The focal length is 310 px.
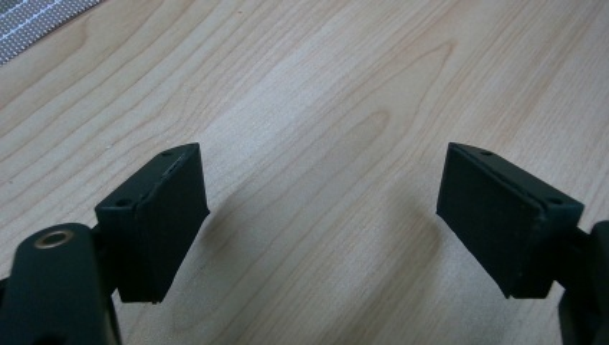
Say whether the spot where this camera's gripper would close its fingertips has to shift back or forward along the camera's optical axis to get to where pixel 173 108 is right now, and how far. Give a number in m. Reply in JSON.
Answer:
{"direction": "forward", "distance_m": 0.021}

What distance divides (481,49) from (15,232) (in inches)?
7.98

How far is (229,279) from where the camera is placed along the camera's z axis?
10.7 cm

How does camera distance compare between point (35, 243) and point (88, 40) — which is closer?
point (35, 243)

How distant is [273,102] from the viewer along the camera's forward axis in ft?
0.429

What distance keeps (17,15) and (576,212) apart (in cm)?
21.8

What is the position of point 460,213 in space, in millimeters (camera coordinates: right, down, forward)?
(46, 12, 92)

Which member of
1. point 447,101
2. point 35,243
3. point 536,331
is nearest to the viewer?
point 35,243

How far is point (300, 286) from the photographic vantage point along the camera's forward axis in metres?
0.107

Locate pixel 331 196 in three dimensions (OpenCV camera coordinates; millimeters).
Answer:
(10, 9, 118)

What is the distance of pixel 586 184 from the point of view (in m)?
0.121

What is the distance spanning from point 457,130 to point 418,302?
0.070 m

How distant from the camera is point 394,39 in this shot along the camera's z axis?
14.4 centimetres

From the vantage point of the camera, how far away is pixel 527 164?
12.3cm

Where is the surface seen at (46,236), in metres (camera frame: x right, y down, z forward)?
(-0.056, 0.014, 0.067)

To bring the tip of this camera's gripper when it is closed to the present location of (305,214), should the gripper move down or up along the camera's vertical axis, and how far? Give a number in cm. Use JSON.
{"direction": "down", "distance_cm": 2.0}

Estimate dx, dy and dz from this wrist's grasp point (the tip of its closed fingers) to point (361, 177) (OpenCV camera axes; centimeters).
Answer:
(1.7, 0.6, 1.3)

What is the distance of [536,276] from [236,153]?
0.101m

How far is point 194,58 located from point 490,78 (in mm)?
131

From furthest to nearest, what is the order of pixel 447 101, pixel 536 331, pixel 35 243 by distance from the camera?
pixel 447 101 → pixel 536 331 → pixel 35 243

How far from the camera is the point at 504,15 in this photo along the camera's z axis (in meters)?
0.149

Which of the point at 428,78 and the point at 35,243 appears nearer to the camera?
the point at 35,243

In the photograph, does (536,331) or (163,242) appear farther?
(536,331)

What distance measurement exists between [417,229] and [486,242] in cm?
3.3

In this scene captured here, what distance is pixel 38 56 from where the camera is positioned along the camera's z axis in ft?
0.445

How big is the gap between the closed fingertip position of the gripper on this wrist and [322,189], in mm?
15

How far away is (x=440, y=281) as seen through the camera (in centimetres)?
10.9
